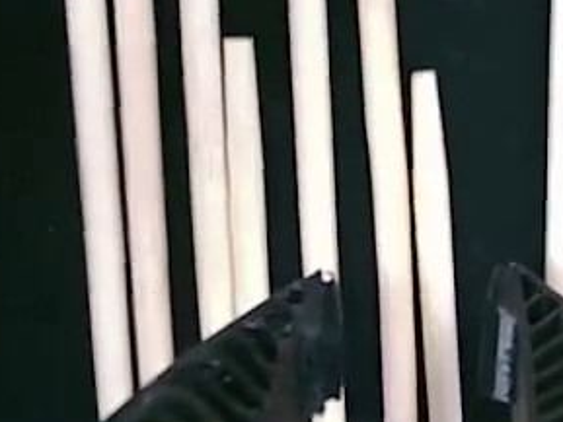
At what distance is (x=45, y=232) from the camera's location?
14.8 centimetres

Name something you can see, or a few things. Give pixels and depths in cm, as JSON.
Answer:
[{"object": "loose chopsticks", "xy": [390, 84], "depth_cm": 13.5}]

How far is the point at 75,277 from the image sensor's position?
0.150 metres

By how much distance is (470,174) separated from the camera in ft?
0.454

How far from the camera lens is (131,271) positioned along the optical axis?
15.1cm

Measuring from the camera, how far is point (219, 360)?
0.112 m

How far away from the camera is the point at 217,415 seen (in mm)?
104

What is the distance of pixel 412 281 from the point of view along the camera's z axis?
0.143m

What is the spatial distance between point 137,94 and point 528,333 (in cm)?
7.0

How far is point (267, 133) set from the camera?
0.141m

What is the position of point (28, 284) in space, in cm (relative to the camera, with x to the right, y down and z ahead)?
(-4.1, 1.2, 15.1)

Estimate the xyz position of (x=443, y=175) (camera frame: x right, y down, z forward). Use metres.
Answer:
(0.026, -0.006, 0.138)

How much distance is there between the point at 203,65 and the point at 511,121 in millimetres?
49

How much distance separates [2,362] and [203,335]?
0.033 meters

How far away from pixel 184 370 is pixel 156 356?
0.141 ft
